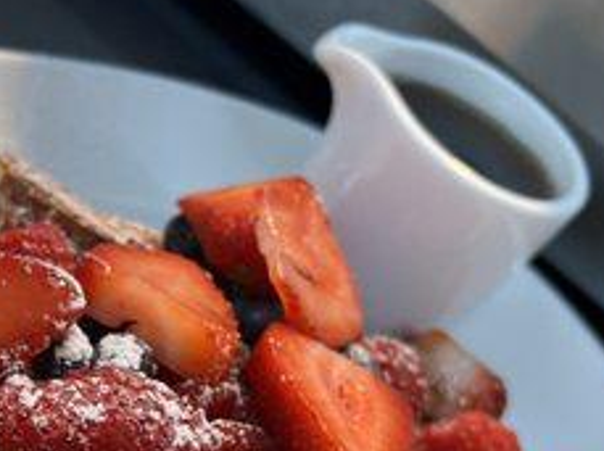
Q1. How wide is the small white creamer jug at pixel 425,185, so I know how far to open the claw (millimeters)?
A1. 45

